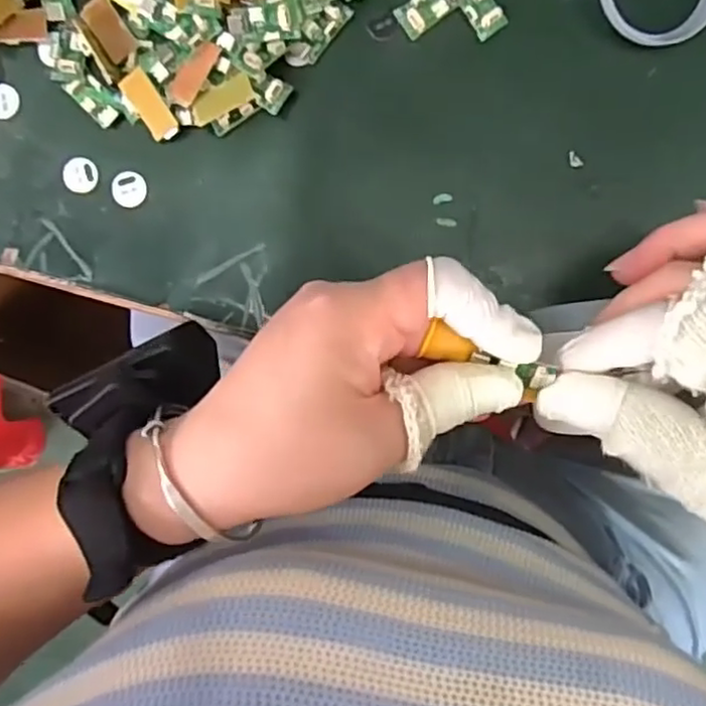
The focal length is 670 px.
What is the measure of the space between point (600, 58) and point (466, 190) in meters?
0.090

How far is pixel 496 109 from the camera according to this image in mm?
322

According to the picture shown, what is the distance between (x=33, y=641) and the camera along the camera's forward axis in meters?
0.287

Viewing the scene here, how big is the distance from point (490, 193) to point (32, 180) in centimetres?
22.6

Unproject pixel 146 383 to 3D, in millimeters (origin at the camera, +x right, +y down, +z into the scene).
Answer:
(-81, 12, 272)

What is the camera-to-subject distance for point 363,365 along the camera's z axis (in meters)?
0.219

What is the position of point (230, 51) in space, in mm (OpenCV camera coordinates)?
(-56, -142, 322)

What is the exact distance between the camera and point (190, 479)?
230mm

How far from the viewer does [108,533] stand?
0.232m

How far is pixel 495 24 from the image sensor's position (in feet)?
1.043

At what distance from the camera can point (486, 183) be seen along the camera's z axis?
0.322 m

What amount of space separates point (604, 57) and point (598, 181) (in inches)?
2.32

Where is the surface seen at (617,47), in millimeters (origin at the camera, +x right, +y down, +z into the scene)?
(129, -146, 316)

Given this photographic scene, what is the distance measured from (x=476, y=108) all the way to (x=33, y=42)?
0.222 meters

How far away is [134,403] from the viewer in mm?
267

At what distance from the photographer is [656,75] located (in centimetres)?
31.5

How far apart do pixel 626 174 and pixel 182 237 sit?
0.718ft
